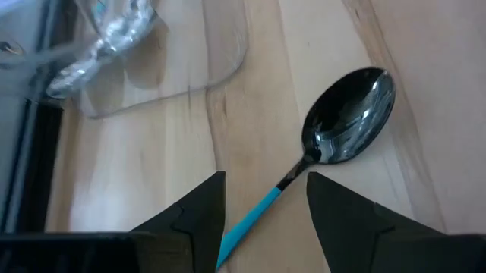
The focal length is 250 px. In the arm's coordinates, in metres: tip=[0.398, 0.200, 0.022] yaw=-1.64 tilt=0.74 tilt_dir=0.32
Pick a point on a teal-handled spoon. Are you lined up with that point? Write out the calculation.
Teal-handled spoon: at (333, 144)
Spot straight below the gripper: (277, 187)
Error right in the picture ≈ 0.030 m
Error up in the picture ≈ 0.019 m
Picture right, in the arm's axes = (cos(yaw), sin(yaw)) = (cos(-1.64), sin(-1.64)) = (-0.069, -0.998)
Picture up, in the arm's axes = (-sin(yaw), cos(yaw)) = (0.998, -0.069)
Move = error right × picture right + error up × picture up = 0.030 × (-0.069, -0.998) + 0.019 × (0.998, -0.069) = (0.017, -0.031) m
Goal = tip + move = (0.398, 0.200) + (0.017, -0.031) = (0.415, 0.169) m
Distance to move = √(0.017² + (-0.031)²) = 0.035 m
Lined up (within 0.02 m)? 0.035 ≥ 0.02, so no
